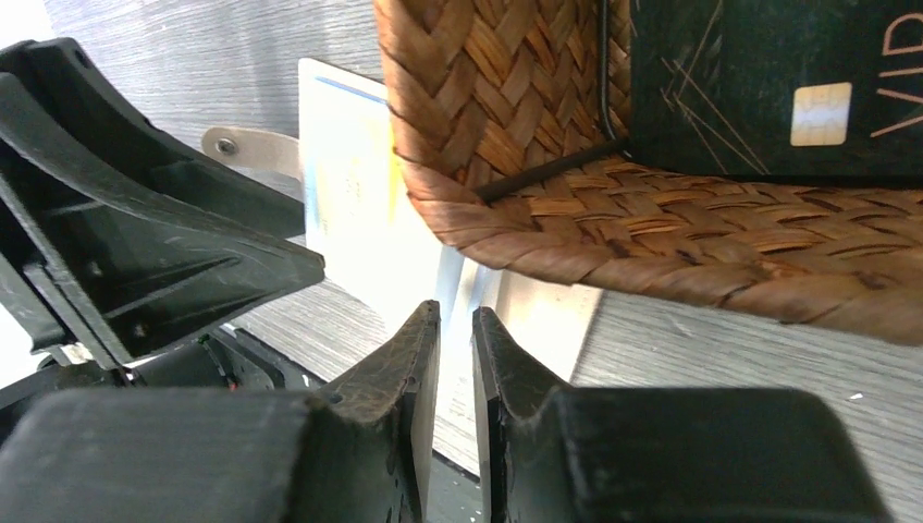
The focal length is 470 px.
1. Is the gripper currently to the right of the black VIP card, so that it must move left? True or false?
False
2. Left of the end effector or right of it, where's the brown woven divided basket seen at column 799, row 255? Tell me briefly.
Easy: right.
